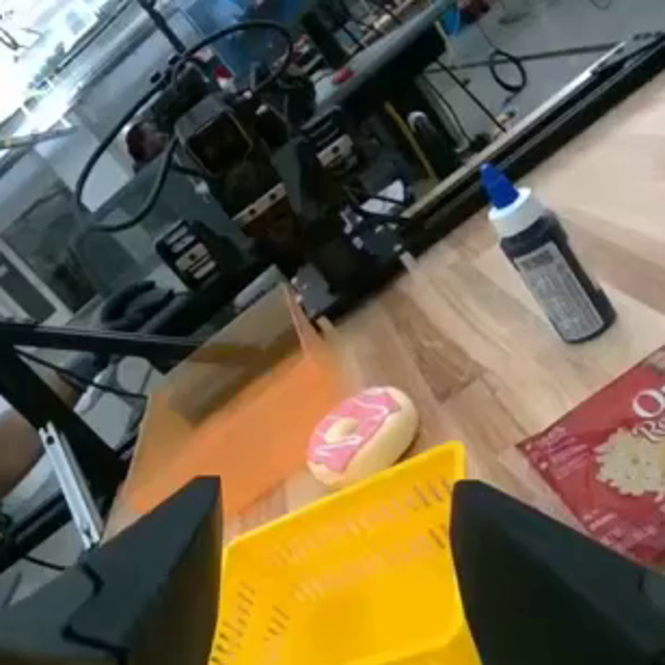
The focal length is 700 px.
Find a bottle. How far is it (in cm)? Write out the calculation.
Location: (577, 307)
Edges: (483, 165), (597, 336)
Apparent size = sqrt((597 - 483)^2 + (336 - 165)^2) = 206 px
Real size: about 12.2 cm
Distance from the camera = focal length * real size / apparent size = 700 * 12.2 / 206 = 41.5 cm
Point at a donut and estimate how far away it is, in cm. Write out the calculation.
Location: (365, 430)
Edges: (306, 463), (414, 409)
Apparent size = sqrt((414 - 306)^2 + (463 - 409)^2) = 121 px
Real size: about 8.1 cm
Distance from the camera = focal length * real size / apparent size = 700 * 8.1 / 121 = 46.9 cm
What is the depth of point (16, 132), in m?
3.483
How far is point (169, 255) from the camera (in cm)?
58.1
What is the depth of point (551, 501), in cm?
34.1
